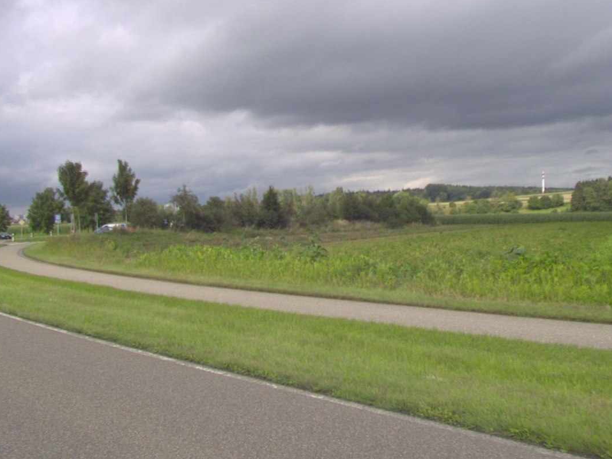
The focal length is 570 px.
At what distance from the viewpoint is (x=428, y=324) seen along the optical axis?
977 cm

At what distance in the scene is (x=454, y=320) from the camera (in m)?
10.2

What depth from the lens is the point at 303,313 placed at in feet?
37.2

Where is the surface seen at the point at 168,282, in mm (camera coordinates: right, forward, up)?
(-4480, 18435, -1670)

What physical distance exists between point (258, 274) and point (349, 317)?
741 centimetres

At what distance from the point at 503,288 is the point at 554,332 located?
314 cm

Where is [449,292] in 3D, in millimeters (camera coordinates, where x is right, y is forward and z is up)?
(3187, 12994, -1353)

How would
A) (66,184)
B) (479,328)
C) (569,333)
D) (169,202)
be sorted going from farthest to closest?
(169,202) > (66,184) > (479,328) > (569,333)

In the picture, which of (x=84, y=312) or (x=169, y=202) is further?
(x=169, y=202)

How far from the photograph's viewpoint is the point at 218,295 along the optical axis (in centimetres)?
1481

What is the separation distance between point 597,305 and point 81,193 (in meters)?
47.7

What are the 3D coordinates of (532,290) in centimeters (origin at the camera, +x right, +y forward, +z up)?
(461, 1193, -120)

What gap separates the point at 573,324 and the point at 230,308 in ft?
20.4

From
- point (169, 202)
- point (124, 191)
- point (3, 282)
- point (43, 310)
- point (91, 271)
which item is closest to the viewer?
point (43, 310)

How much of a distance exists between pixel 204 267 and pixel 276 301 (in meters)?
6.55

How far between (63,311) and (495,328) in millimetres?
8222

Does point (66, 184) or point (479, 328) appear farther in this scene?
point (66, 184)

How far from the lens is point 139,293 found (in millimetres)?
15463

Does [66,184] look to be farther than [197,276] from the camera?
Yes

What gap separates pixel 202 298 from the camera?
14.3 metres

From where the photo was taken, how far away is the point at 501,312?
1075cm

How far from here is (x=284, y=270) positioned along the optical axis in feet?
57.5

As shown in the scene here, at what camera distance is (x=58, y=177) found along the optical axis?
166 feet
